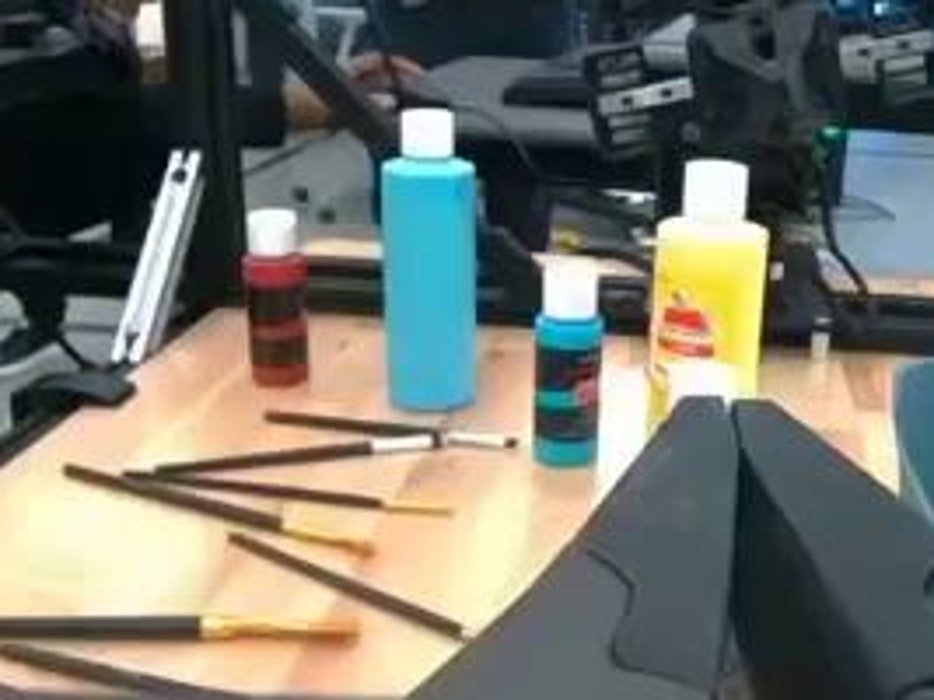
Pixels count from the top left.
If the blue bottle located at (428, 183) were shoved straight toward the white cap located at (708, 183), which way would it slide in the camera's view, right or left?

Right.

Counting pixel columns from the left edge, does the yellow bottle located at (708, 267) come after the middle column?

Yes.

When the blue bottle located at (428, 183) is pulled away from the yellow bottle located at (708, 267), which side of the blue bottle located at (428, 183) goes last, right or left?

Right.

Suppose a camera move to centre the white cap located at (708, 183) is too large. Which side of centre will the white cap located at (708, 183) end up on, right or left?

Left.

